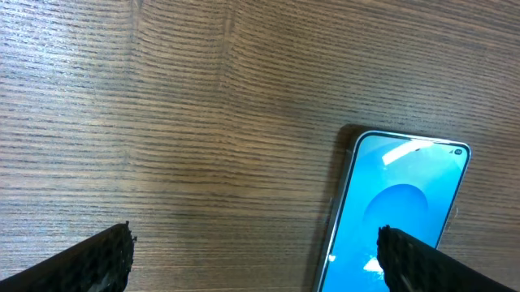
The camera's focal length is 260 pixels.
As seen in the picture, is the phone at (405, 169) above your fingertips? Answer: yes
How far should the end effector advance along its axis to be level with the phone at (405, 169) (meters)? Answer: 0.048m
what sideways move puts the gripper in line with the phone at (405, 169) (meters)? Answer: right by 0.076m
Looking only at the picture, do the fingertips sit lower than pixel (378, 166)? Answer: yes
